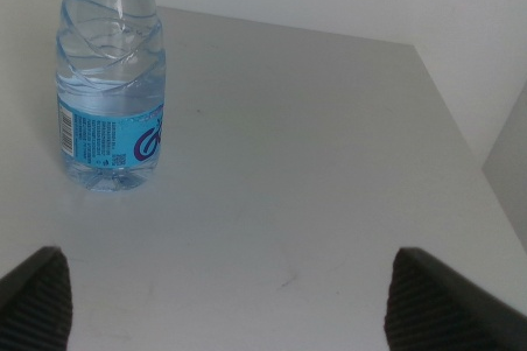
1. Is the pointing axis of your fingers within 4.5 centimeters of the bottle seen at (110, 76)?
no
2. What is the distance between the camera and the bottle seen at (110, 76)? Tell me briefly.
Around 29.9 centimeters.
